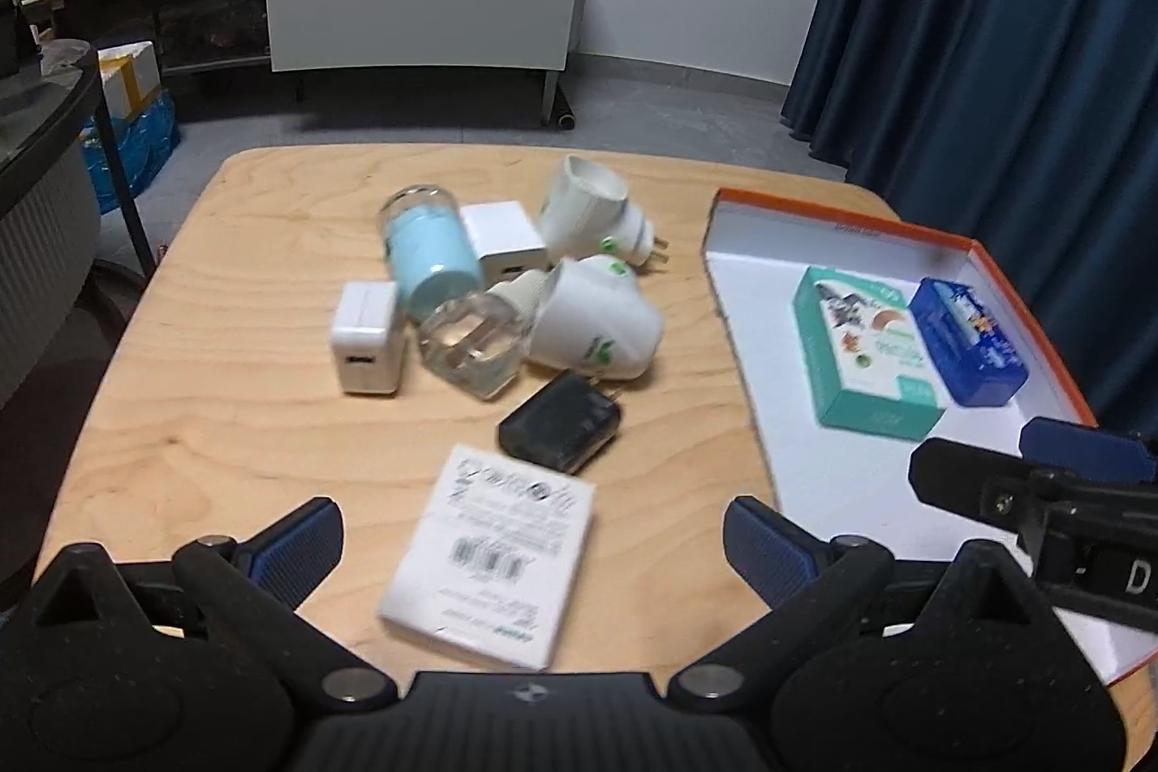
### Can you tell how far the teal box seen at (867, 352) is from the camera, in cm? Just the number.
28.3

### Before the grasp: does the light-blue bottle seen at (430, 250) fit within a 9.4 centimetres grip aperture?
Yes.

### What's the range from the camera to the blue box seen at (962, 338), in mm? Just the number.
305

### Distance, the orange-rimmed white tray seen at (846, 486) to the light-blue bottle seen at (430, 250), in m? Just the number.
0.234

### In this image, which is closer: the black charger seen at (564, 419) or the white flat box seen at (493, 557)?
white flat box

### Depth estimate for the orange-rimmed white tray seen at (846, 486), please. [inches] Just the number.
10.4

